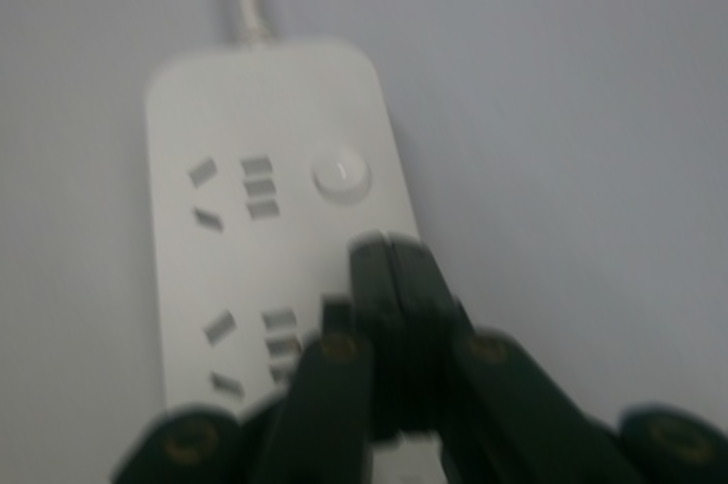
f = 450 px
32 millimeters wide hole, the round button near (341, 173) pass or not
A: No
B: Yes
B
